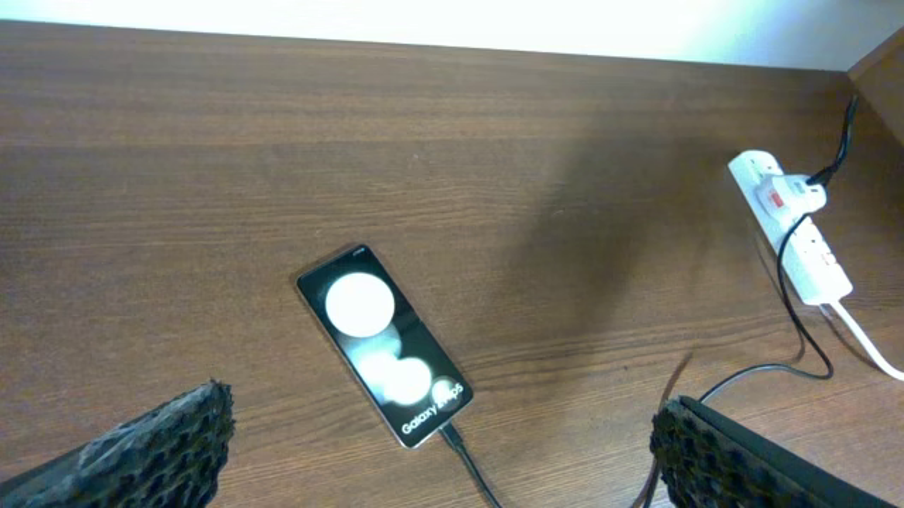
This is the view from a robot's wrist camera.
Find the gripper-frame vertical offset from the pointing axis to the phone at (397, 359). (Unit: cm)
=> Shift 16.8 centimetres down.
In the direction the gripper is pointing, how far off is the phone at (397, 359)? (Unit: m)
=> 0.227 metres ahead.
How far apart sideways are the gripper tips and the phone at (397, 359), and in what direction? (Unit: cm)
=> For the phone at (397, 359): 4.5 centimetres left.
